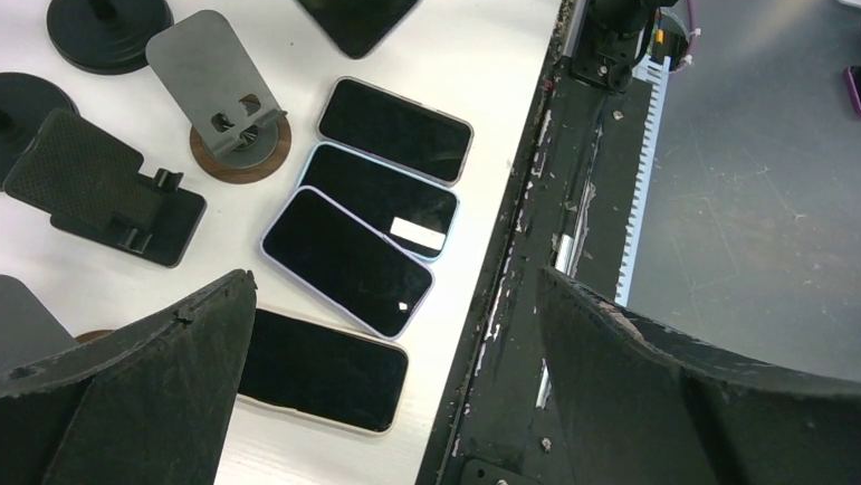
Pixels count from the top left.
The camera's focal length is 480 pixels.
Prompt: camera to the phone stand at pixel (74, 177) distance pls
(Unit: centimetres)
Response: 33.2 cm.

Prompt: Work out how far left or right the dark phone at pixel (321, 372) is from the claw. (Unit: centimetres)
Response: Left 6.3 cm.

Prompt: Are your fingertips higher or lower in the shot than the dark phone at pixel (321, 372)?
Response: Higher.

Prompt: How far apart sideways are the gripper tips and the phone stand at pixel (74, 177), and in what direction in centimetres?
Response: Left 22.3 cm.

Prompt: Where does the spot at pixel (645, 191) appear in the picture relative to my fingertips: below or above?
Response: Above.

